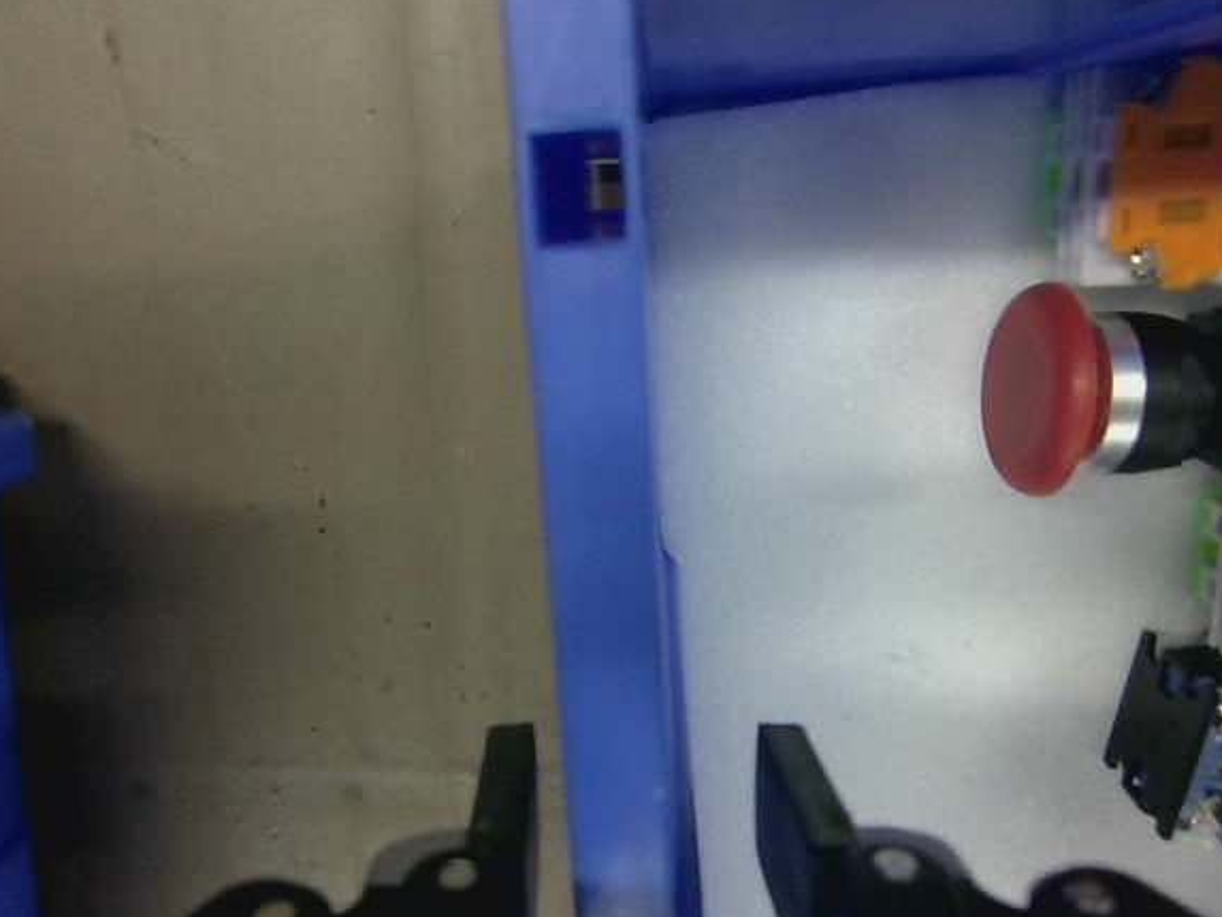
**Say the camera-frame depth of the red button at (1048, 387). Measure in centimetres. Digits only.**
20.4

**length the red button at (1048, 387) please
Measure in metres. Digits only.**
0.046

